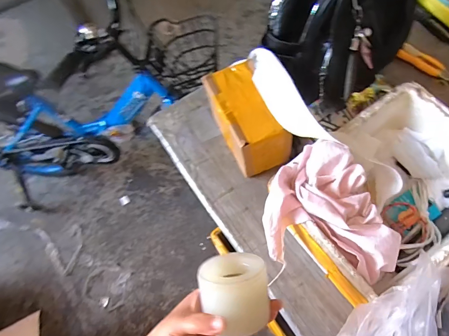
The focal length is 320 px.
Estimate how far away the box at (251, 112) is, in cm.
52.7
